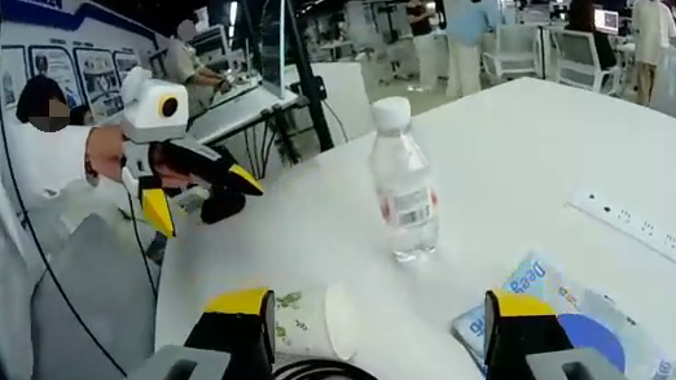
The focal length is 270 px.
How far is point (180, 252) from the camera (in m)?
0.37
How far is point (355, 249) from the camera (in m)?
0.33
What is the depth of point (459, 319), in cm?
20.4
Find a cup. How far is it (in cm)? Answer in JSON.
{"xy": [316, 324], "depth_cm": 17.9}
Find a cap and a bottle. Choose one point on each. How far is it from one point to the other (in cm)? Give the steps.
Cap: at (391, 113), depth ~ 21.3 cm
Bottle: at (400, 166), depth ~ 22.6 cm
Offset in the image plane ~ 4.3 cm
Depth offset = 22.6 - 21.3 = 1.3 cm
Distance = sqrt(offset in the image plane**2 + depth offset**2) = sqrt(4.3**2 + 1.3**2) = 4.5 cm
